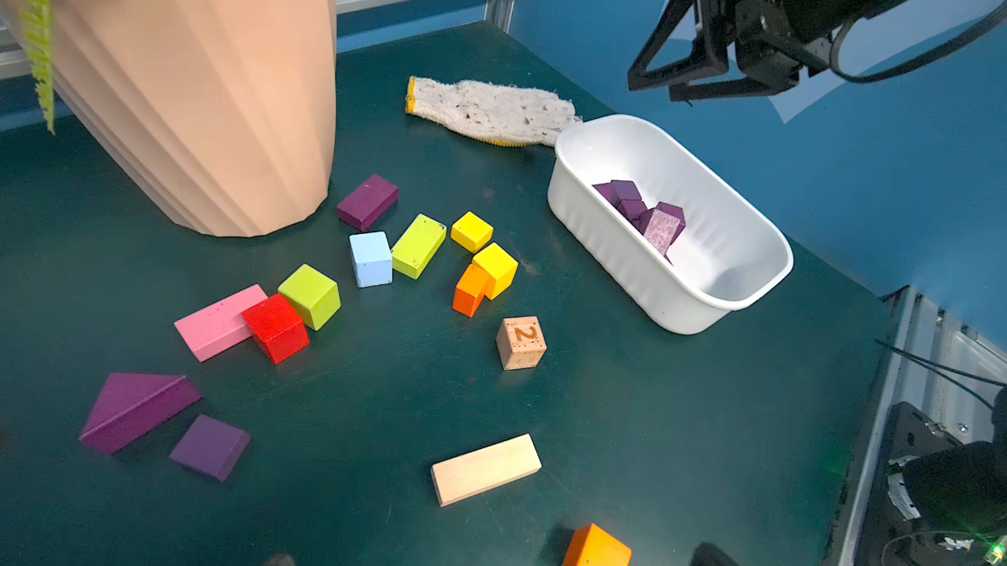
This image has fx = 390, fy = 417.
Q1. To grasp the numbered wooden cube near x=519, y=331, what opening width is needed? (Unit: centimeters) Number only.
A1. 3.7

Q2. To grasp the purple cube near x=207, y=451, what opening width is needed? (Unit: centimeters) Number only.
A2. 3.4

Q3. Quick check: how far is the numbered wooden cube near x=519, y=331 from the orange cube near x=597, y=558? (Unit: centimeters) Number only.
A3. 15.3

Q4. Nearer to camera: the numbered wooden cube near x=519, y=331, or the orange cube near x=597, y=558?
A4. orange cube

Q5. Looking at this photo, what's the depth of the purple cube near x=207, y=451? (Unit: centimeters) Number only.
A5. 23.7

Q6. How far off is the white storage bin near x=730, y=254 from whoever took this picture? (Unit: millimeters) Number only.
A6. 441

